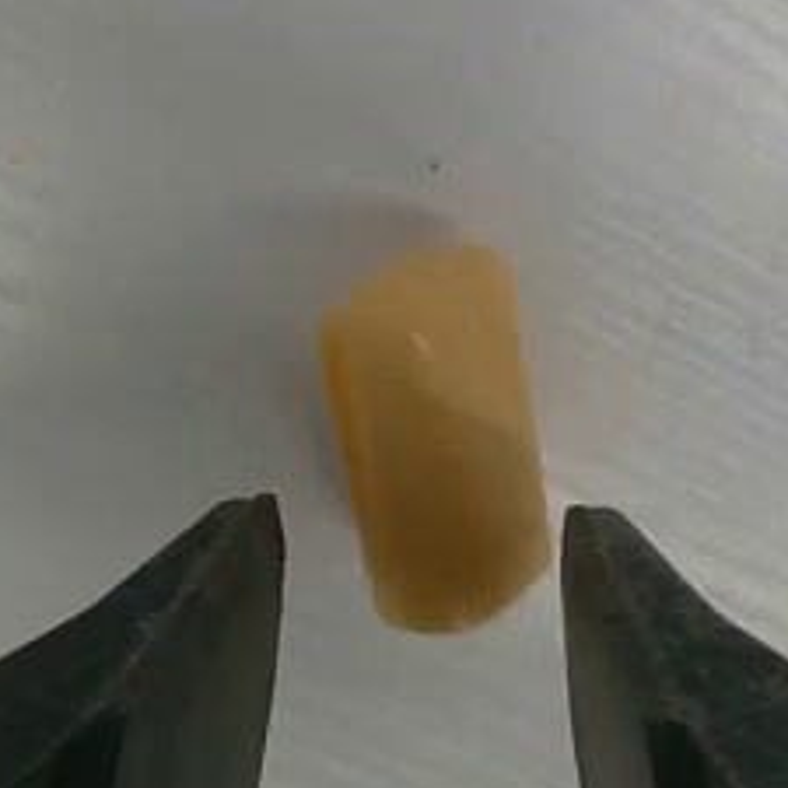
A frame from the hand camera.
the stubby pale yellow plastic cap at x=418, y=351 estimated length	43 millimetres.
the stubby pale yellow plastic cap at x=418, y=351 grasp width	22 millimetres.
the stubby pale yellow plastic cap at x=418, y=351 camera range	150 millimetres.
